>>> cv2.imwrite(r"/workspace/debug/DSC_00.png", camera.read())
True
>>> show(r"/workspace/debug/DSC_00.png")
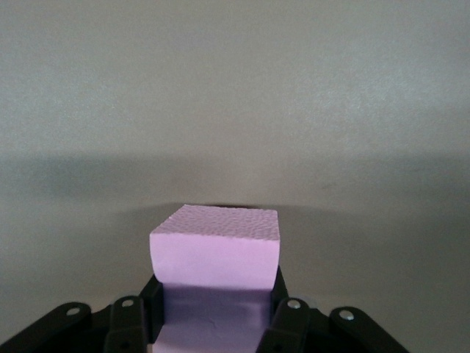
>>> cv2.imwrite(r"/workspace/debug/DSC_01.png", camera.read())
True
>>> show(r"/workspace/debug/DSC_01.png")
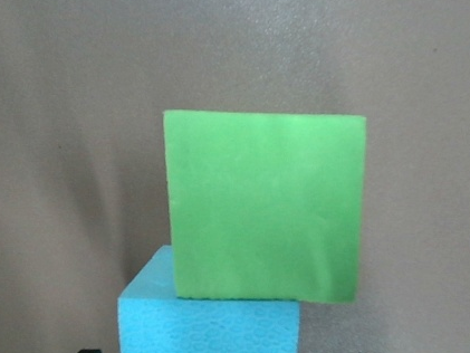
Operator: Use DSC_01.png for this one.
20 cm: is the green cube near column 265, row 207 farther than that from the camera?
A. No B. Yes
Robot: A.
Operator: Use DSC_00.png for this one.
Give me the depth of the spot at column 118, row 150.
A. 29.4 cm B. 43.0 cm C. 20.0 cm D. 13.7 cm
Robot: C.
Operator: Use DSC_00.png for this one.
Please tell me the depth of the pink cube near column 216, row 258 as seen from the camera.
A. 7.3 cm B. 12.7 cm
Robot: B.
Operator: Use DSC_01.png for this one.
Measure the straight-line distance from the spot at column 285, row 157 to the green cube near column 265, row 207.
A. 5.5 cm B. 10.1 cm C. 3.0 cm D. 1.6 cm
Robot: D.
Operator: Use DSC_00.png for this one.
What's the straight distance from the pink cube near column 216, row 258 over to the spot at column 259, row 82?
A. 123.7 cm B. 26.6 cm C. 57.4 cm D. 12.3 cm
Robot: D.
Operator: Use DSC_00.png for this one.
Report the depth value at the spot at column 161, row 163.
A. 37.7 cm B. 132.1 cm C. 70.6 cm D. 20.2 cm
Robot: D.
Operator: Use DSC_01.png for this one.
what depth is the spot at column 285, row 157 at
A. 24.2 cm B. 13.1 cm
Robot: B.
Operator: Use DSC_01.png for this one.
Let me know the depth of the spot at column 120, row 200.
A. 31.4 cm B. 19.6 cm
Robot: B.
